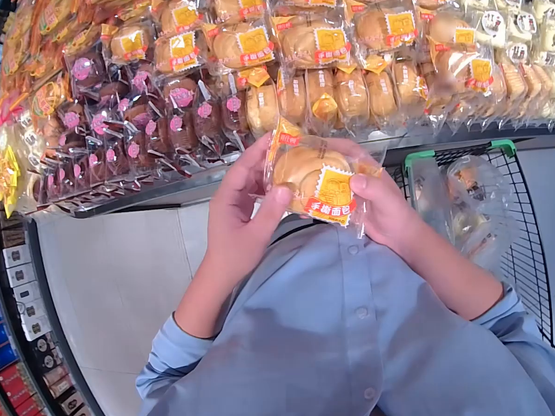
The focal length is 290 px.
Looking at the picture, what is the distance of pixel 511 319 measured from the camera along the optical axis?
0.251m

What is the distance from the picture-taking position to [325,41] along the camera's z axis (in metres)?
0.332

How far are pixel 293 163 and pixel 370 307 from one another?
0.518 feet

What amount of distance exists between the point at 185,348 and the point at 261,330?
129 mm

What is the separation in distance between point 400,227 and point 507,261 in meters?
0.738

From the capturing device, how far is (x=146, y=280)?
1.713m

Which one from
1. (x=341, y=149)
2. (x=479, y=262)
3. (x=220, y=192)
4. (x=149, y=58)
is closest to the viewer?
(x=220, y=192)

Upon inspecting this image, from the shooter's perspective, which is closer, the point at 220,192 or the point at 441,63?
the point at 220,192

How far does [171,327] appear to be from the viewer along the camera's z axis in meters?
0.328

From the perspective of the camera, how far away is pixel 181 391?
22.2cm

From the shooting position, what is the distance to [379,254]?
1.056 ft

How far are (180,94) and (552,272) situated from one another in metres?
2.413

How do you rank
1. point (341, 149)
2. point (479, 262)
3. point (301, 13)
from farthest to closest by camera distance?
point (479, 262) → point (301, 13) → point (341, 149)

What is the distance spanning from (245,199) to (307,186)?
0.214ft

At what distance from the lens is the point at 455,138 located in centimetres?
62.3

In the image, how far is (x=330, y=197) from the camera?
0.879 feet

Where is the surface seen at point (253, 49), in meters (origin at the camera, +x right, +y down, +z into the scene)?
(-0.041, -0.221, 0.356)

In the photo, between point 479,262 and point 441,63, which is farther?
point 479,262

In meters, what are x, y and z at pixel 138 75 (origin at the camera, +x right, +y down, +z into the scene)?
(-0.256, -0.235, 0.431)

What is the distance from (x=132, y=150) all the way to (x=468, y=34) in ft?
1.835

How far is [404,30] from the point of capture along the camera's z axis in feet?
1.015

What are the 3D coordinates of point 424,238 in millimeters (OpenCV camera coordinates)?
(177, 36, 312)
